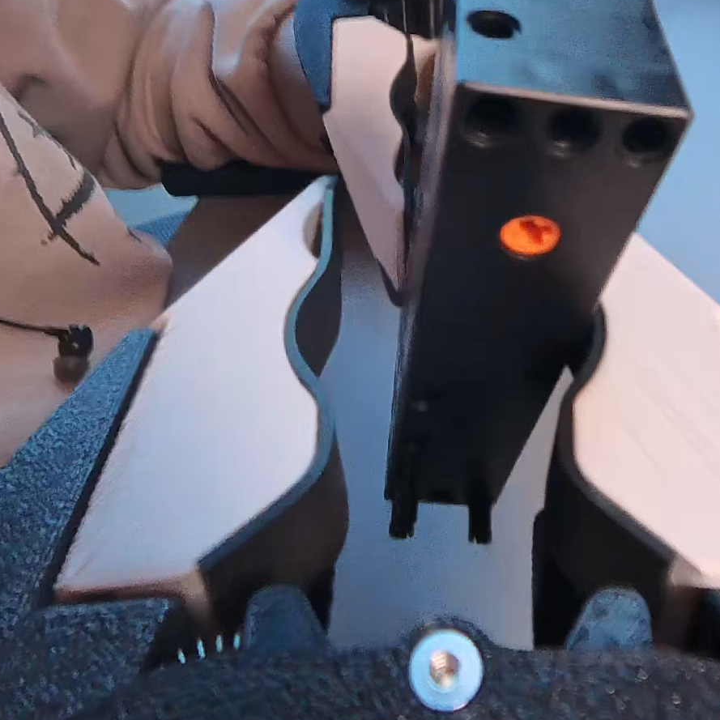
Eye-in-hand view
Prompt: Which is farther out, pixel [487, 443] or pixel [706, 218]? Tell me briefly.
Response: I think pixel [706, 218].

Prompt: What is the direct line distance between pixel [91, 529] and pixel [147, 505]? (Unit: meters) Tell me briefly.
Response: 0.005 metres

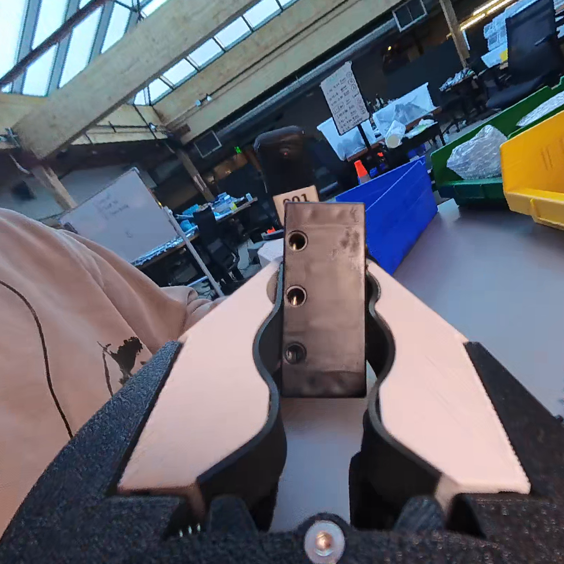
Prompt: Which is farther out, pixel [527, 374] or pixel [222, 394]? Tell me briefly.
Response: I think pixel [527, 374].

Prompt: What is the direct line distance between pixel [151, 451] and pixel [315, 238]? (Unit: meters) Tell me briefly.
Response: 0.073 metres

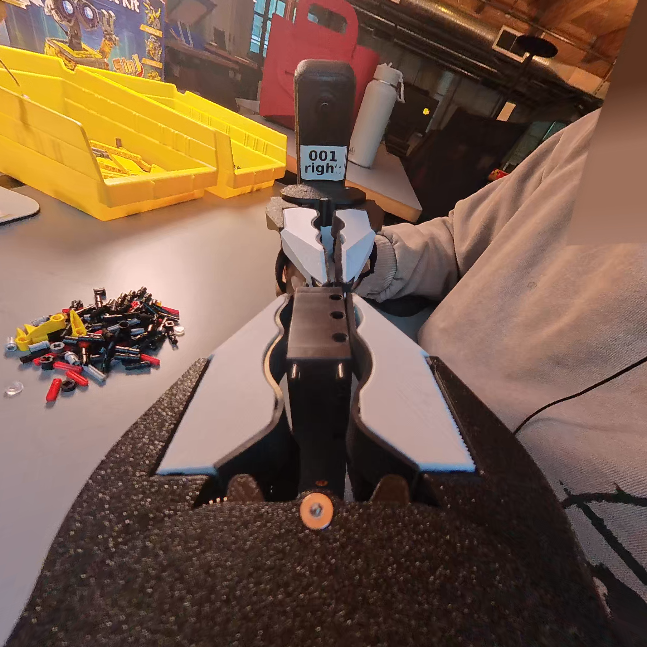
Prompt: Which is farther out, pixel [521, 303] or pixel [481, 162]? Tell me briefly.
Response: I think pixel [481, 162].

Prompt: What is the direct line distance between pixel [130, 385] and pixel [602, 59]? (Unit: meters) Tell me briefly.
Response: 7.358 metres

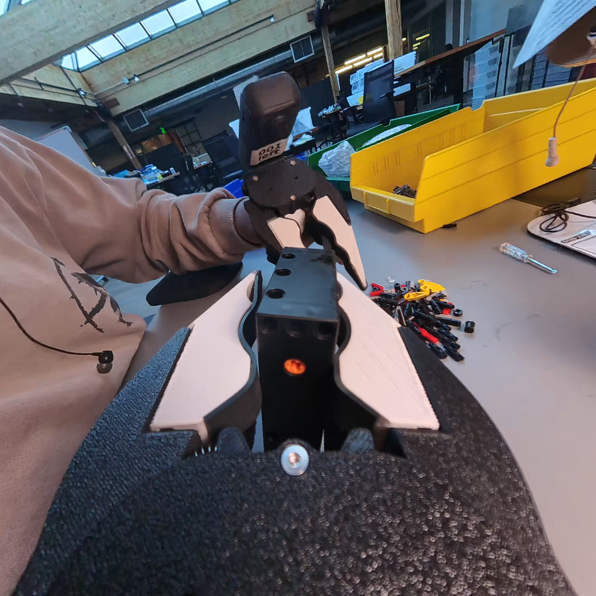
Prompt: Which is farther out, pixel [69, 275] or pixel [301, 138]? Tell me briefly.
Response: I think pixel [301, 138].

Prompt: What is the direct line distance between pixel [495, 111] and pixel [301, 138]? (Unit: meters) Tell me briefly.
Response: 2.431 metres

